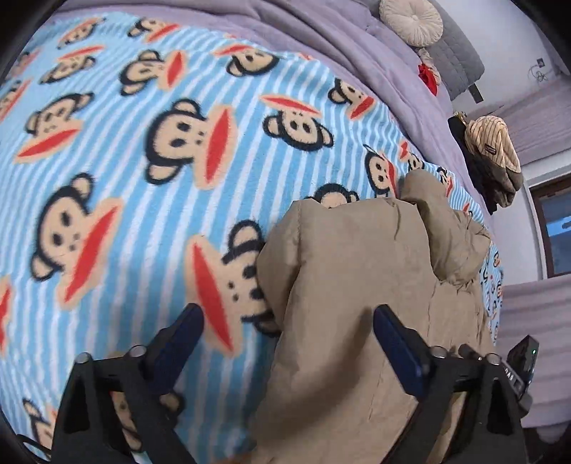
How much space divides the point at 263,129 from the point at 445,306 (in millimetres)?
288

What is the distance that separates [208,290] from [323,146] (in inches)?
6.64

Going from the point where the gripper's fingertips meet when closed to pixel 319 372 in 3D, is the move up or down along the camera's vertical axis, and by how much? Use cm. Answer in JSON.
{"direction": "down", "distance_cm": 3.3}

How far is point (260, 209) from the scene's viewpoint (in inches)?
6.26

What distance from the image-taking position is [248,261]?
0.481ft

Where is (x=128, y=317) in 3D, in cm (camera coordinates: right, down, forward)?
(-9.4, 4.3, 10.0)

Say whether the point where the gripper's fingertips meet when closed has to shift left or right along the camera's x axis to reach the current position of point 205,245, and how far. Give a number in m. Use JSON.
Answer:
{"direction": "left", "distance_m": 0.052}

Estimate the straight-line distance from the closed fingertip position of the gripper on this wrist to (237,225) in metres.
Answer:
0.061

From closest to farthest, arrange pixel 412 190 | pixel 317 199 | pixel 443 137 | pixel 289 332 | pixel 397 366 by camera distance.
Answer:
pixel 397 366, pixel 289 332, pixel 317 199, pixel 412 190, pixel 443 137

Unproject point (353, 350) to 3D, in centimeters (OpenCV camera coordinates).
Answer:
(3.8, 6.2, 11.4)

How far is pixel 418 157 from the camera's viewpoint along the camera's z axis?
306mm

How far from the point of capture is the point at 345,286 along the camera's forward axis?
123 millimetres

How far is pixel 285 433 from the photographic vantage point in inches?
3.60

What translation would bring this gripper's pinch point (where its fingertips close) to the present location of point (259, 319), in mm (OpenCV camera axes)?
(-19, 16, 11)

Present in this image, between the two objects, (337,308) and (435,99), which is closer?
(337,308)

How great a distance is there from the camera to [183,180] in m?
0.134

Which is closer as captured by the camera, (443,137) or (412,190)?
(412,190)

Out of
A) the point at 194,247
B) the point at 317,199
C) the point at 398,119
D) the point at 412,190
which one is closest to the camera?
the point at 194,247

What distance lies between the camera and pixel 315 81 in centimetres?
21.1

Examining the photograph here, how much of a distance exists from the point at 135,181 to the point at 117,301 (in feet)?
0.254

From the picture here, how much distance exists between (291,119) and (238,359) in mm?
209

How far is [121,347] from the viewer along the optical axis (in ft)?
0.305

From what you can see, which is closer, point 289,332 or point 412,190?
point 289,332

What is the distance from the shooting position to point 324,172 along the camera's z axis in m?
0.198

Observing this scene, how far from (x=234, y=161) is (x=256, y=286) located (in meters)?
0.093

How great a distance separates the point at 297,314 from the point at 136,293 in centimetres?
9.5

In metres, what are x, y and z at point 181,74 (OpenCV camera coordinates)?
(-0.100, -0.161, 0.145)
